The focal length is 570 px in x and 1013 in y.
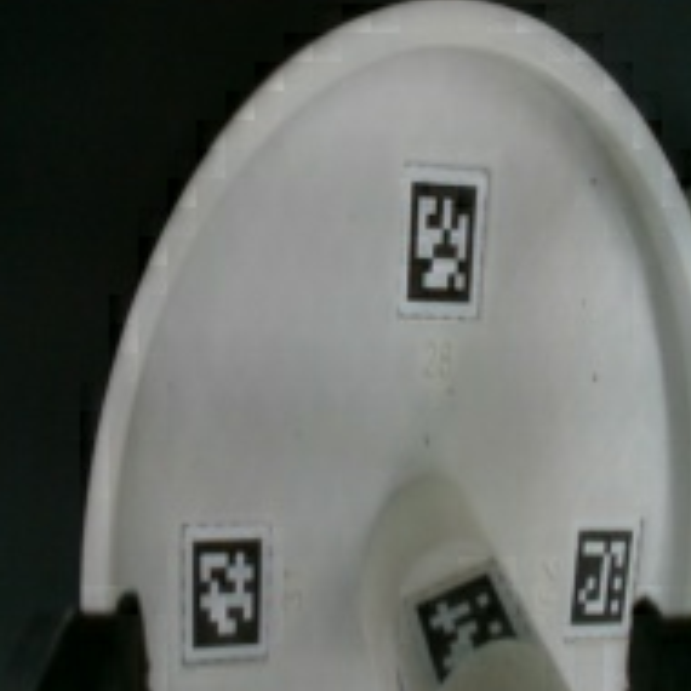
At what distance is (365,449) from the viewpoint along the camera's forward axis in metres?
0.177

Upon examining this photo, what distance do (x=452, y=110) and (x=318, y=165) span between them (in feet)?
0.131

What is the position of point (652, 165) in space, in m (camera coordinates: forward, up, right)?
(0.167, 0.029, 0.089)

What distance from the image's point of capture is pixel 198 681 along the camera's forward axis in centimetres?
17.8

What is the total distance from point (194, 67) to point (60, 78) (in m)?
0.035

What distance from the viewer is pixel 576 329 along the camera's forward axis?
18.2 centimetres

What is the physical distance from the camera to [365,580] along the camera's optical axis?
17.9cm

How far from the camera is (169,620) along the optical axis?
0.173 m

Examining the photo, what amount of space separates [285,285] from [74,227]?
0.190 ft

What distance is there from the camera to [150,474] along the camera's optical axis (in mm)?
165

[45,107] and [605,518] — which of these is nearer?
[45,107]

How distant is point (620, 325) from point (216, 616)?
0.450ft

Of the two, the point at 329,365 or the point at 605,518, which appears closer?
the point at 329,365

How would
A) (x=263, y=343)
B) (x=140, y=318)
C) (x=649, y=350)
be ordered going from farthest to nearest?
(x=649, y=350) > (x=263, y=343) > (x=140, y=318)

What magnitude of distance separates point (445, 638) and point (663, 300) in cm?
10.0

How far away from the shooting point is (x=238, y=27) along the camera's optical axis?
6.19 inches

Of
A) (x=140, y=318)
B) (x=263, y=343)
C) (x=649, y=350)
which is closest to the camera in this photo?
(x=140, y=318)

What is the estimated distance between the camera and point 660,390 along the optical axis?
19.0cm

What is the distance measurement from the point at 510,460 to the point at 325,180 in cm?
7.9

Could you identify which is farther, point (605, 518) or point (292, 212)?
point (605, 518)

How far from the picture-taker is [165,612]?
0.173 m

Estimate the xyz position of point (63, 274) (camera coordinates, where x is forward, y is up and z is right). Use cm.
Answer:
(15.9, 1.1, -7.8)

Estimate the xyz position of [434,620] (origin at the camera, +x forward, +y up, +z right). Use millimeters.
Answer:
(147, -39, 23)
